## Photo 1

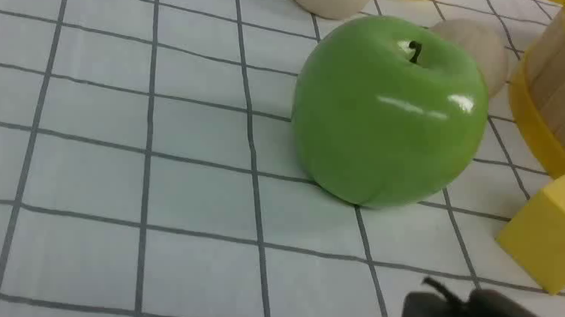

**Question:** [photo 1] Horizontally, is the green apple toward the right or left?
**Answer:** Right

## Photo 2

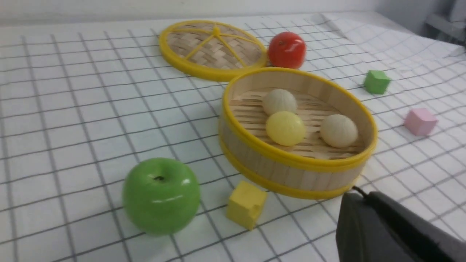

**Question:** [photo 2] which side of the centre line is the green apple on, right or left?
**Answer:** Left

